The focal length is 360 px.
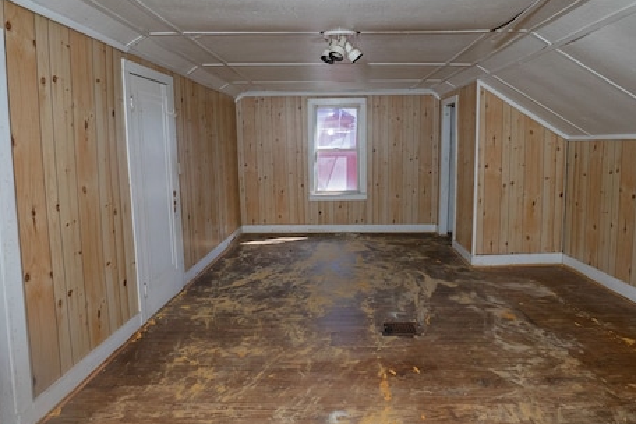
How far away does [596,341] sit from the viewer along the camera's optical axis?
2.66 meters

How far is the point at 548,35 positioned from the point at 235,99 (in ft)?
14.7

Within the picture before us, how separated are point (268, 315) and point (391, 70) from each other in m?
2.84

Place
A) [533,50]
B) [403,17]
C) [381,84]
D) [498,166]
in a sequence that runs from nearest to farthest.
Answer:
[403,17] < [533,50] < [498,166] < [381,84]

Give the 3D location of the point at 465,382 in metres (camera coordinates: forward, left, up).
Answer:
(2.28, -0.90, -1.03)

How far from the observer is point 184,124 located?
3911mm

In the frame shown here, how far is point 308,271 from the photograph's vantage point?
4306 millimetres

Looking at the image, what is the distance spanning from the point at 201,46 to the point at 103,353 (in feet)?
7.94

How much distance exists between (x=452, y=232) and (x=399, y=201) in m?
0.98

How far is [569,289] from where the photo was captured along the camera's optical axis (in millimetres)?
3582

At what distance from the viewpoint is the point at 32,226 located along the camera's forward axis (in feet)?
6.50

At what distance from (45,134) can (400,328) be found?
2725mm

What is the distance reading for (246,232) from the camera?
6135mm

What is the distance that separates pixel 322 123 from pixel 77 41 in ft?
13.0

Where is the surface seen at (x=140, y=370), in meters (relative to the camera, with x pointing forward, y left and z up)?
(2.53, 1.17, -1.03)

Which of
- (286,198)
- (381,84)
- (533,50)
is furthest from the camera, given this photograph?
(286,198)

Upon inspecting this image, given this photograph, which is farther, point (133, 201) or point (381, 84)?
point (381, 84)

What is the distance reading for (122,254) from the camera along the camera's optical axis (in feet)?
9.25

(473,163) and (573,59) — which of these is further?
(473,163)

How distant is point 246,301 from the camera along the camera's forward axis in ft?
11.6

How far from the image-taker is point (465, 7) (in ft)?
6.61

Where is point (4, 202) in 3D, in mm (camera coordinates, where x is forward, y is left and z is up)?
(1798, 1503, 53)

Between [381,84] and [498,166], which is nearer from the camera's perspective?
[498,166]
